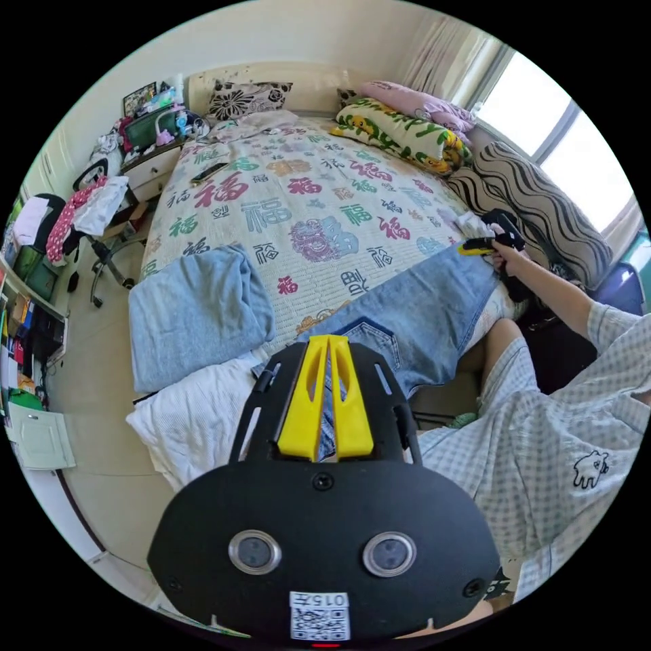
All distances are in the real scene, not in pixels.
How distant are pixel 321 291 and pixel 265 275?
13.8 centimetres

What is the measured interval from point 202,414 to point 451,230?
1.003 metres

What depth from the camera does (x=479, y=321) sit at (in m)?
0.511

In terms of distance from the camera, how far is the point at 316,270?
45.7cm

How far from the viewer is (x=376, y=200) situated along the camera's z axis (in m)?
0.611

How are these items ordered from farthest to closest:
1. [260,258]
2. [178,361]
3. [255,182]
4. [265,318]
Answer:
[255,182], [260,258], [265,318], [178,361]

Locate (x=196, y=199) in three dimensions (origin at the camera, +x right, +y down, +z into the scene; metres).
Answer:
(-0.484, -0.489, 0.497)

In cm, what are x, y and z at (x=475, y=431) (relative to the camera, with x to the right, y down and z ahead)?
(29.8, 20.1, 28.5)

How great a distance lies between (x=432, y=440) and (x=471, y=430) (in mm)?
89

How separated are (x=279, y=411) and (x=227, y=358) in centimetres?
25.5

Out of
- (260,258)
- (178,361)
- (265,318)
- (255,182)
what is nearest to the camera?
(178,361)

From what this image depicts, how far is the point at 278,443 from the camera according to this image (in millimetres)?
62

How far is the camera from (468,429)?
30.1cm

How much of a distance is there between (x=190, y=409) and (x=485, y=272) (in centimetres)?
98.1

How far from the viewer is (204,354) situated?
0.270 m

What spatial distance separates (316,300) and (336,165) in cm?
73.6

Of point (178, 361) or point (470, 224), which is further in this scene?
point (470, 224)

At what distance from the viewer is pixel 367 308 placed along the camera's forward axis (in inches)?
17.07

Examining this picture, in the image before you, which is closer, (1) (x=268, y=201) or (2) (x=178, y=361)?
(2) (x=178, y=361)

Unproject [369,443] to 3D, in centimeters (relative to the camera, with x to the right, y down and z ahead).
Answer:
(1.5, 4.1, 6.2)

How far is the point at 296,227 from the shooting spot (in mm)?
496

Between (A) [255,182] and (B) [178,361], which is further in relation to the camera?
(A) [255,182]

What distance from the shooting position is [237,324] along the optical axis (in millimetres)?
300
